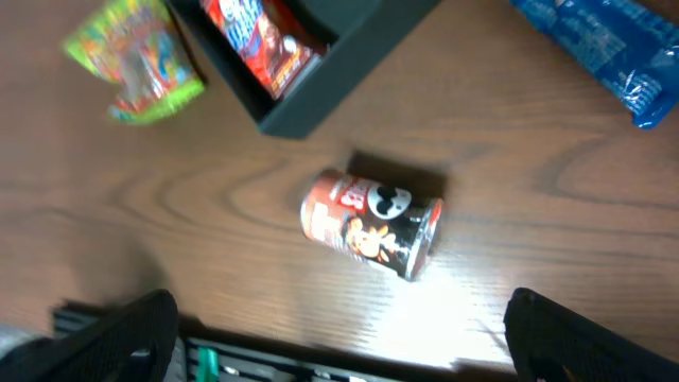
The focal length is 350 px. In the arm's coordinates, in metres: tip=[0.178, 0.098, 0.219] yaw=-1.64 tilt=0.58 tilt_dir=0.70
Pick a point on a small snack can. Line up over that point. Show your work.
Small snack can: at (364, 216)
Going straight down, the gripper lands at: (446, 224)
Offset right in the image ≈ -0.053 m
Offset up in the image ≈ 0.010 m
Image right, in the arm's axes = (cos(yaw), sin(yaw)) = (cos(-1.64), sin(-1.64)) = (-0.069, -0.998)
Image up, in the arm's axes = (-sin(yaw), cos(yaw)) = (0.998, -0.069)
Move = offset right × image right + offset up × image up = -0.053 × (-0.069, -0.998) + 0.010 × (0.998, -0.069) = (0.014, 0.052) m
Goal = tip + move = (0.178, 0.098) + (0.014, 0.052) = (0.192, 0.150) m
Distance to move = √(0.014² + 0.052²) = 0.054 m
Lined up before moving (within 0.02 m)? 0.054 ≥ 0.02, so no
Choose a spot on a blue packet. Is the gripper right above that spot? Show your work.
Blue packet: at (621, 40)
Going straight down, the gripper lands at: (446, 224)
Offset right in the image ≈ 0.112 m
Offset up in the image ≈ 0.130 m
Image right, in the arm's axes = (cos(yaw), sin(yaw)) = (cos(-1.64), sin(-1.64)) = (-0.069, -0.998)
Image up, in the arm's axes = (-sin(yaw), cos(yaw)) = (0.998, -0.069)
Move = offset right × image right + offset up × image up = 0.112 × (-0.069, -0.998) + 0.130 × (0.998, -0.069) = (0.122, -0.121) m
Goal = tip + move = (0.178, 0.098) + (0.122, -0.121) = (0.300, -0.023) m
Distance to move = √(0.122² + (-0.121)²) = 0.172 m
Lined up (within 0.02 m)? 0.172 ≥ 0.02, so no
